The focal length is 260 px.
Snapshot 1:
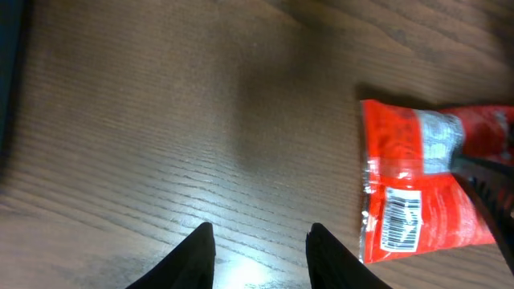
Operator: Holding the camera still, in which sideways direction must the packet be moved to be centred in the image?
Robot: left
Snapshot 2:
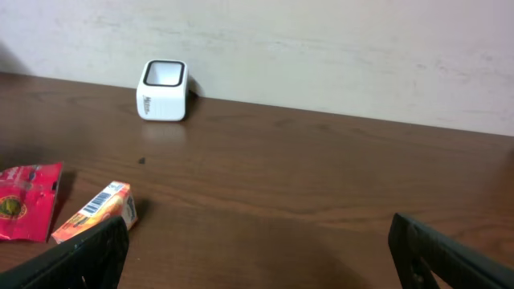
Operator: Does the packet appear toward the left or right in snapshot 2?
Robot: left
